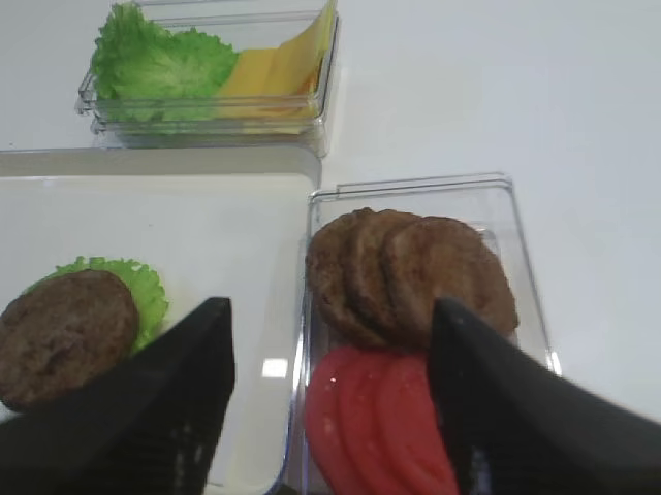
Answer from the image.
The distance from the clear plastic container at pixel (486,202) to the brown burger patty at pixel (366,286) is 13.7cm.
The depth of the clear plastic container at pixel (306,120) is 38.1cm.
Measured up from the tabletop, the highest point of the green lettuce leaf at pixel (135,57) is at 8.1cm.
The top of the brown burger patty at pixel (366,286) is 6.0cm above the tabletop.
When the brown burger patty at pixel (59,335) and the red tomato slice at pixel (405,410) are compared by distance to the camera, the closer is the red tomato slice.
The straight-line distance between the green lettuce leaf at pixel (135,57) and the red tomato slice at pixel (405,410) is 36.4cm.
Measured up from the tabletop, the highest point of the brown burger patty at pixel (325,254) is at 5.9cm.
